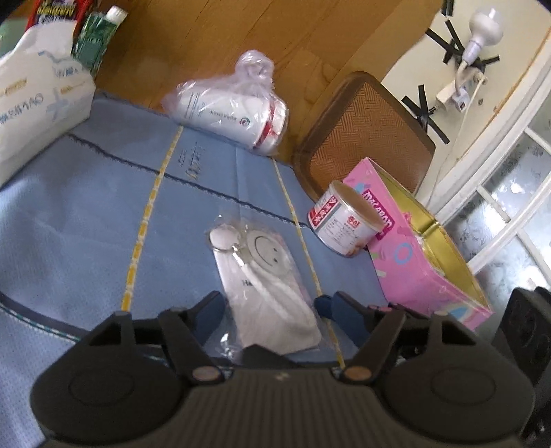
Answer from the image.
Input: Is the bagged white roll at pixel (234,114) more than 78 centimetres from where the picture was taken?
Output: nope
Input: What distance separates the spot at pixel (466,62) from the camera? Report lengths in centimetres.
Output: approximately 30.8 centimetres
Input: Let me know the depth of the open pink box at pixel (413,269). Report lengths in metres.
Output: approximately 0.264 metres
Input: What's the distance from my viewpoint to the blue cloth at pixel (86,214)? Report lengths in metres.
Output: approximately 0.134 metres
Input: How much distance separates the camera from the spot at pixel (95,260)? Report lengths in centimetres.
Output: approximately 12.0 centimetres
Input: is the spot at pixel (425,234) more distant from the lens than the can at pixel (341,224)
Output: yep
